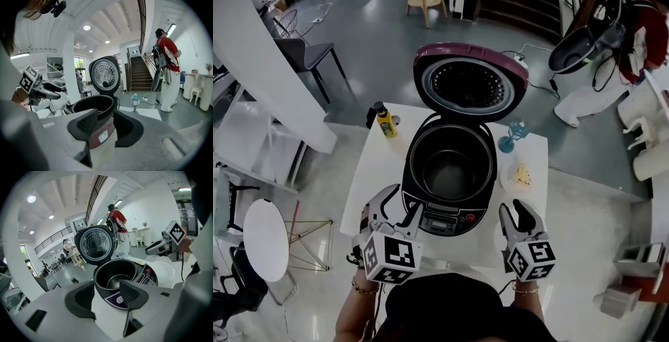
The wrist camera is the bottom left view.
I'd like to know which is nearer the camera: pixel (103,215) or pixel (124,236).
Answer: Pixel (124,236).
I'd like to know which is nearer the camera: pixel (102,215) or pixel (61,252).
Answer: Pixel (102,215).
I'd like to know which is nearer the camera: pixel (136,223) or pixel (87,239).
Answer: Pixel (87,239).
